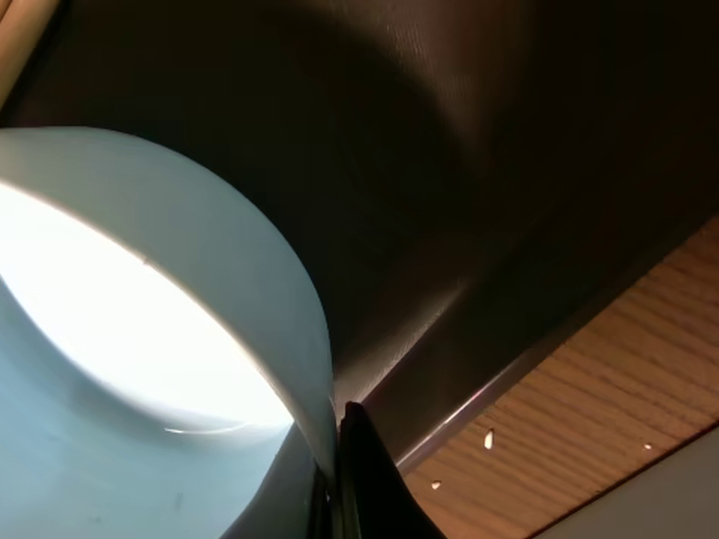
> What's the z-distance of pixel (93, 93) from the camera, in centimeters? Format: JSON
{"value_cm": 9.5}
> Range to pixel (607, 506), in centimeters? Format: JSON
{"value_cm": 13.2}
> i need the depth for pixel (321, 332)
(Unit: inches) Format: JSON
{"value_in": 4.2}
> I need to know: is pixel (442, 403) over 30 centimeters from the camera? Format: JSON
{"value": false}
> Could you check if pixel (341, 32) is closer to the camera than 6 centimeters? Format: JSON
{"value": false}
